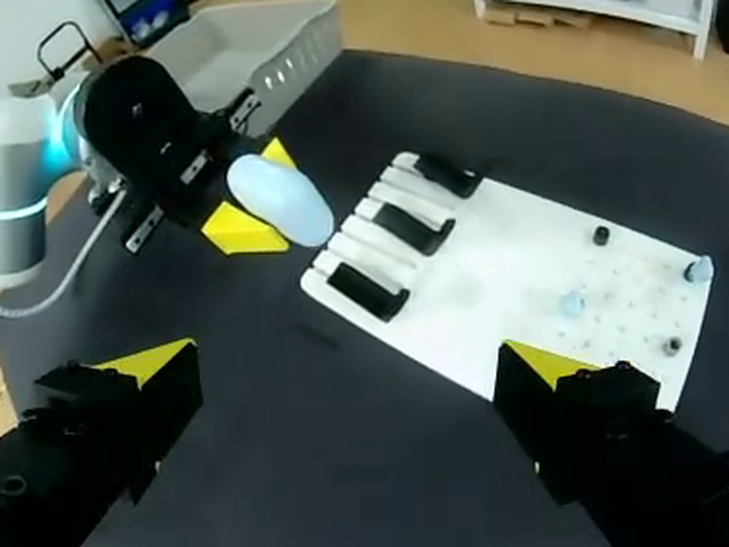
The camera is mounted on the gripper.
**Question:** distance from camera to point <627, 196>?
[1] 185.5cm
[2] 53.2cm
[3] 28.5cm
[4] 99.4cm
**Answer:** [3]

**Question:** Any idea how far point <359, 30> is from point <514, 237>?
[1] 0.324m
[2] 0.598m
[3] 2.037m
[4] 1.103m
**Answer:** [3]

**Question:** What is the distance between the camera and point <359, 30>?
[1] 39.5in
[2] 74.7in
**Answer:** [2]

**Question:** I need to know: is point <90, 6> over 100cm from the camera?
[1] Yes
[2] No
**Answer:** [1]

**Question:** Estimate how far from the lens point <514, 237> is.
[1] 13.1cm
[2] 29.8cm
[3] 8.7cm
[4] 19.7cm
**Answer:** [2]

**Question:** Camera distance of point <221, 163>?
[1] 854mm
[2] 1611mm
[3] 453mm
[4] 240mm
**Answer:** [4]

